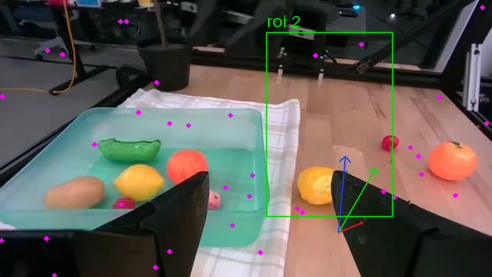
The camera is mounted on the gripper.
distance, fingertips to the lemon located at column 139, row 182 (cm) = 22.1
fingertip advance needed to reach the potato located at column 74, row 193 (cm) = 13.0
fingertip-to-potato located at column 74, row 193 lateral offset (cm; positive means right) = -19.6
